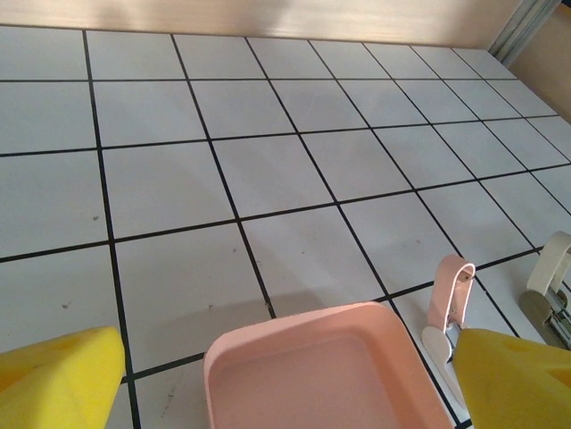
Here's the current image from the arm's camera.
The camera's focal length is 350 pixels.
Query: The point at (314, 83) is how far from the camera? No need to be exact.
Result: It's 46 centimetres away.
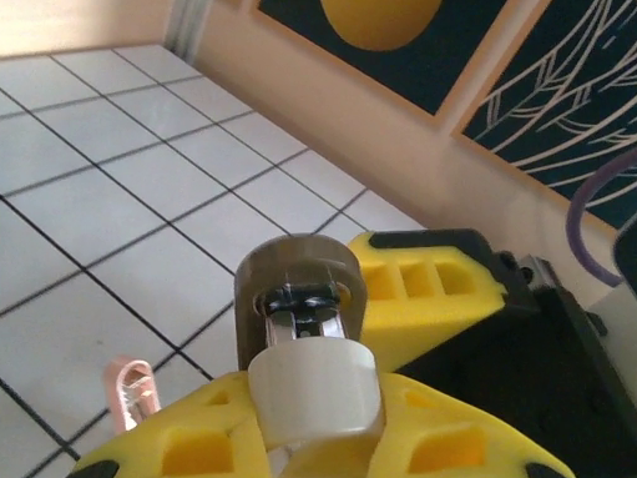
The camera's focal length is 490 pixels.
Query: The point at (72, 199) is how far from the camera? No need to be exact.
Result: It's 43 centimetres away.
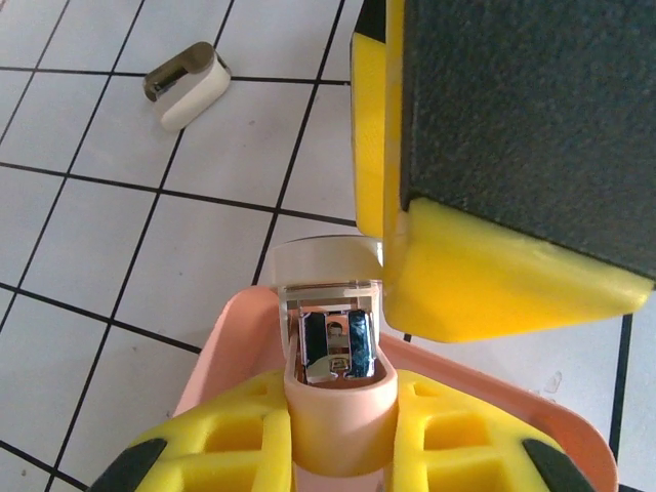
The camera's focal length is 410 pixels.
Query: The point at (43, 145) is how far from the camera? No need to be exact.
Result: It's 36 centimetres away.
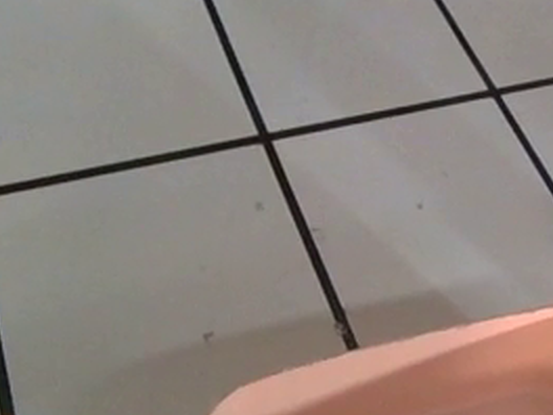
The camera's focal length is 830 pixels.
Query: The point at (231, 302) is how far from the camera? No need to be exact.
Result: It's 27 centimetres away.
